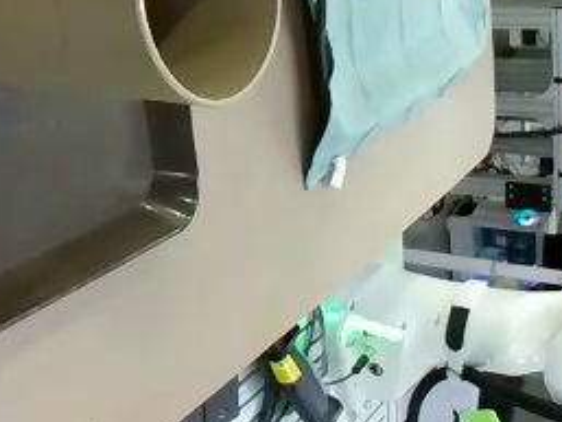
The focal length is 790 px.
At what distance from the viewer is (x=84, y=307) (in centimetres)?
53.6

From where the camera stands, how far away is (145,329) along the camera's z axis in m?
0.603

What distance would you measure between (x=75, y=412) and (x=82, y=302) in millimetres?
81

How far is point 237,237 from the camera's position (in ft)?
2.343

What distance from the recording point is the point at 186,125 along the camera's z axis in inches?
22.15

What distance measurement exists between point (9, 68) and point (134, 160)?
0.213 meters

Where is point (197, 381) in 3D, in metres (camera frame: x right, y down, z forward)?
(-0.072, 0.150, 0.683)

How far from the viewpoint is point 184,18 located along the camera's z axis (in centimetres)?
36.0

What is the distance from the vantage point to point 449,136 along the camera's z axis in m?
1.127

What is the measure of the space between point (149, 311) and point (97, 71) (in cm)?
32.8

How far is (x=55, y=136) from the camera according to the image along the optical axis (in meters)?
0.484

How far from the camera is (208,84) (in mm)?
335

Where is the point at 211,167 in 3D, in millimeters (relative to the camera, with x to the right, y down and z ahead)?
(-58, -36, 658)

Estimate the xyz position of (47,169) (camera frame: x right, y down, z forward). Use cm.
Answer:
(-14.7, -2.5, 48.2)

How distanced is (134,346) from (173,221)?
0.107 metres

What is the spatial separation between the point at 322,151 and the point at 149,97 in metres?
0.453

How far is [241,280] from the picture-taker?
28.72 inches
